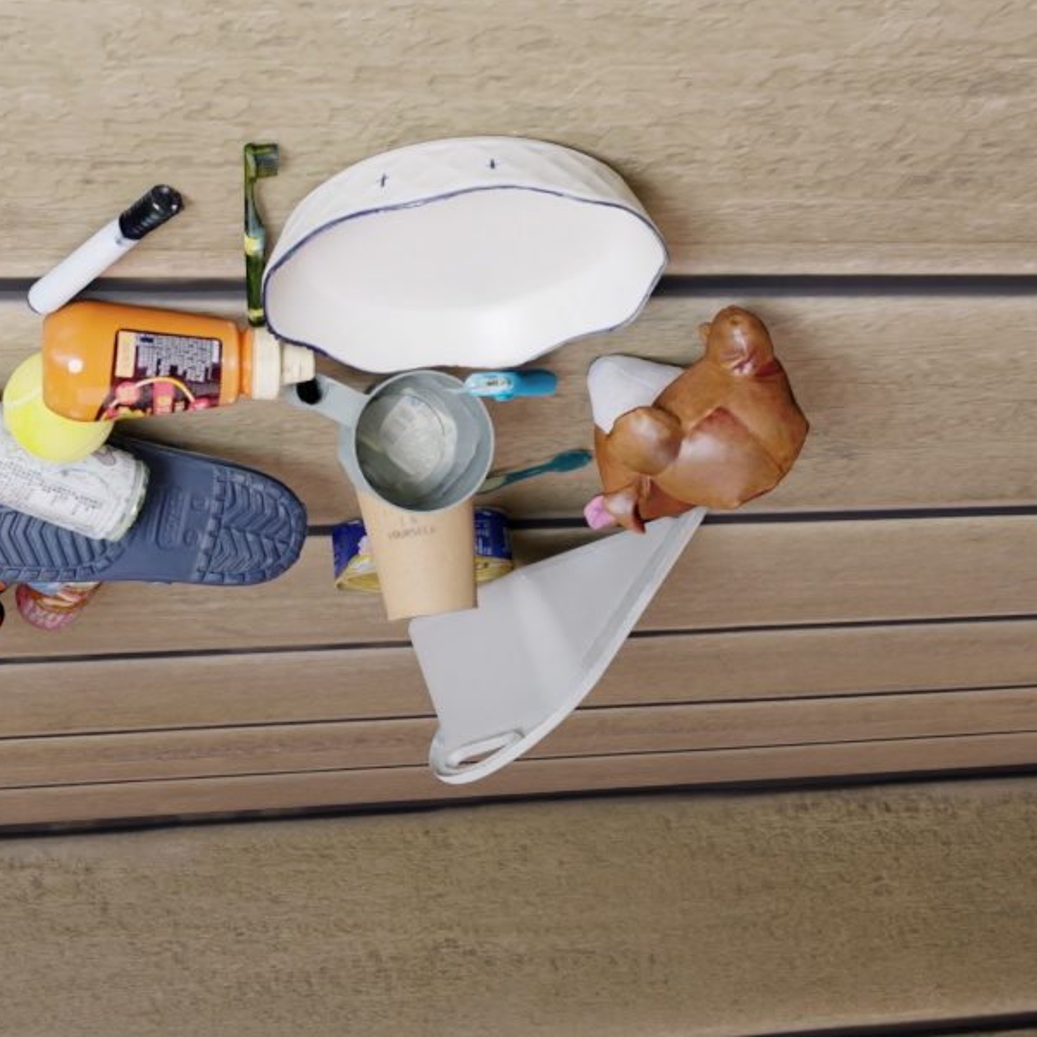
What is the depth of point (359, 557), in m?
1.266
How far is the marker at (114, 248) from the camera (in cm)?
79.7
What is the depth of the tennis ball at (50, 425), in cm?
91.7
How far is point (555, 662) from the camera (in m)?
1.225
